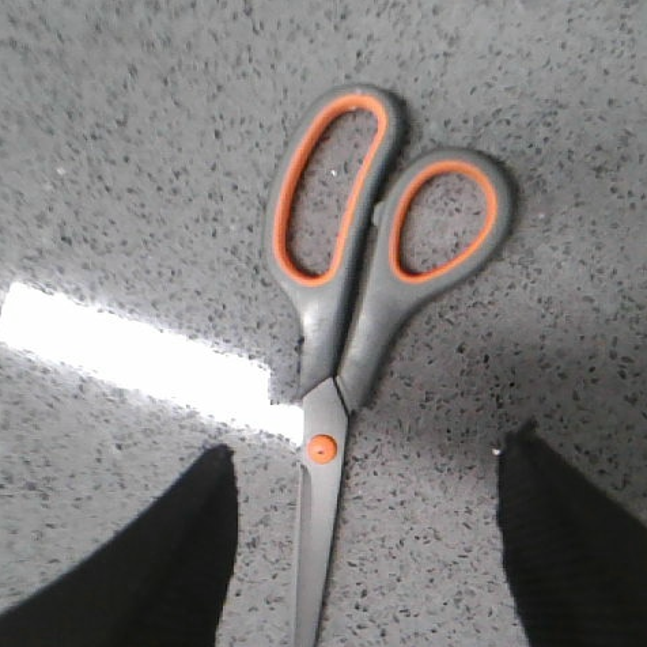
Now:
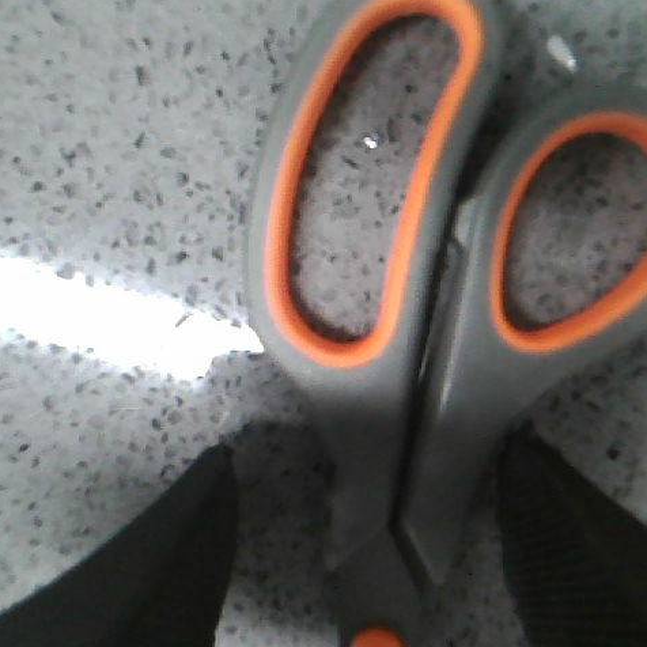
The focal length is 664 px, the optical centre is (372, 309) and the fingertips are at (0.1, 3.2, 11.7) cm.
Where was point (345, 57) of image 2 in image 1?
[321, 129]
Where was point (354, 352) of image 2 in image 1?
[317, 280]
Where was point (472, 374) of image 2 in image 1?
[378, 293]
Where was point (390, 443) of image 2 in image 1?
[334, 330]
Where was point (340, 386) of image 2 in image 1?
[309, 297]
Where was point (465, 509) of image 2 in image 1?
[373, 369]
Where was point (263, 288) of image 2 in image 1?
[271, 243]
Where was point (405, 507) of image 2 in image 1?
[340, 367]
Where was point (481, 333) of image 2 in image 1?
[384, 272]
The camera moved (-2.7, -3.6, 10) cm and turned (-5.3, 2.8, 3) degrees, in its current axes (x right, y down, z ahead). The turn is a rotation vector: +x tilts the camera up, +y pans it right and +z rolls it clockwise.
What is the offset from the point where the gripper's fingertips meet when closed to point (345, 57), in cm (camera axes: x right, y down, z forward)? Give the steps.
In image 1: (321, 129)
Lens distortion: small
Without the rotation = (321, 129) rotated by (5.3, -2.8, -3) degrees = (275, 64)
Disparity in x = 275 − 345 = -70 px
Pixels from centre = 275 − 372 = -97 px
Depth = (focal length × move right − pixels from centre × move ahead) / disparity = (664 × (-2.7) − (-97) × 10) / (-70) = (-1792.8 − (-970)) / (-70) = -822.8 / (-70) = 11.8 cm
Right of the camera = (x − centre x) × depth / focal length = (345 − 372) × 11.8 / 664 = -0.5 cm
Down from the camera = (y − centre y) × depth / focal length = (57 − 309) × 11.8 / 664 = -4.5 cm
Offset = (right, down, depth) − fingertips = (-0.5, -4.5, 11.8) − (0.1, 3.2, 11.7) = (-0.6, -7.7, 0.1) cm
Would the fingertips close on that exact spot? no
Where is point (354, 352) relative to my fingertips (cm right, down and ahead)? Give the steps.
In image 1: (317, 280)
Lens distortion: small
Without the rotation = (317, 280) rotated by (5.3, -2.8, -3) degrees = (280, 222)
Disparity in y = 222 − 352 = -130 px
Pixels from centre = 222 − 309 = -87 px
Depth = (focal length × move down − pixels from centre × move ahead) / disparity = (664 × (-3.6) − (-87) × 10) / (-130) = (-2390.4 − (-870)) / (-130) = -1520.4 / (-130) = 11.7 cm
Right of the camera = (x − centre x) × depth / focal length = (354 − 372) × 11.7 / 664 = -0.3 cm
Down from the camera = (y − centre y) × depth / focal length = (352 − 309) × 11.7 / 664 = 0.8 cm
Offset = (right, down, depth) − fingertips = (-0.3, 0.8, 11.7) − (0.1, 3.2, 11.7) = (-0.4, -2.4, 0.0) cm
Would the fingertips close on that exact spot? no
